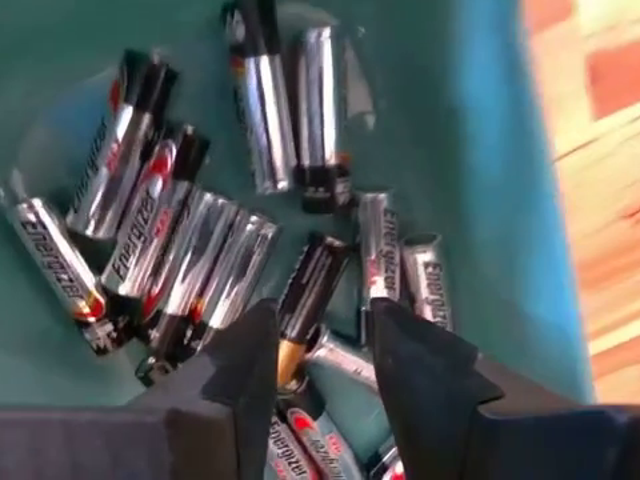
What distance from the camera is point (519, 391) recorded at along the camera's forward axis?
0.06 m

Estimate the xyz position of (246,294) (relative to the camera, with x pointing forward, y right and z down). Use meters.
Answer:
(0.121, -0.021, 0.015)

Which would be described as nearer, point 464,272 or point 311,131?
point 311,131

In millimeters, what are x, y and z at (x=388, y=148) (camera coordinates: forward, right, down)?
(130, 20, -27)

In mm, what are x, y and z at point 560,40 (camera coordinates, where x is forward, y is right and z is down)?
(134, 72, -60)

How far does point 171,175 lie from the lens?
0.370 feet

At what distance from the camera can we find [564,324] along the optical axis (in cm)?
10.4

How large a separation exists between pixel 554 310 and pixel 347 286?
0.183 feet

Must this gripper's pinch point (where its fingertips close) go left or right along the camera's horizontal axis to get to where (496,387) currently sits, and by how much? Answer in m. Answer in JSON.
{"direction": "right", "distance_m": 0.023}

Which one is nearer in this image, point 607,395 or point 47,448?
point 47,448

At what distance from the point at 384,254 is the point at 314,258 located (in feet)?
0.07

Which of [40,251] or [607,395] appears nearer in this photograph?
[40,251]

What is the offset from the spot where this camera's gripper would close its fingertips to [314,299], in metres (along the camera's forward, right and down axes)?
(0.013, -0.004, -0.003)

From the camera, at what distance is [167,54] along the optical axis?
0.372 feet

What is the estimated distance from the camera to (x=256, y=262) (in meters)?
0.12

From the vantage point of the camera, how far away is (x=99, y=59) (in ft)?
0.36

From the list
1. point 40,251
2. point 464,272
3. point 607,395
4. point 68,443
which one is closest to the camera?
point 68,443

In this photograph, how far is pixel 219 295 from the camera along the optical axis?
119 mm

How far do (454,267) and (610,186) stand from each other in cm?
6.4

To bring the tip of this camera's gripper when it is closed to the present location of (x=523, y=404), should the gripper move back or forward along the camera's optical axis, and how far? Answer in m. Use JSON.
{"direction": "back", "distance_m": 0.050}

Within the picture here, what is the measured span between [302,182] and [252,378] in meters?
0.07

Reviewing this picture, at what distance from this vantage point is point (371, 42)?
121 mm

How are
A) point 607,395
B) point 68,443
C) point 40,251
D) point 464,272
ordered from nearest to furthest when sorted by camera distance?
point 68,443 < point 40,251 < point 464,272 < point 607,395

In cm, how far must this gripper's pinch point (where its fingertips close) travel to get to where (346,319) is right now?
2.8

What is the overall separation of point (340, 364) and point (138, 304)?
62mm

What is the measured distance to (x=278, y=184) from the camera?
0.11 metres

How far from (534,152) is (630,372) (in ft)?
0.45
